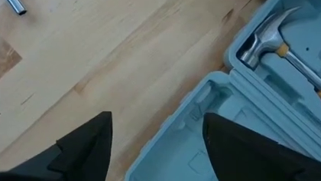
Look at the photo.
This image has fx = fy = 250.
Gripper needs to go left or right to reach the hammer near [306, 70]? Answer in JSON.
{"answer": "right"}
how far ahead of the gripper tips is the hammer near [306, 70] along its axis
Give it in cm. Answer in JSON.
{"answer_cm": 11}
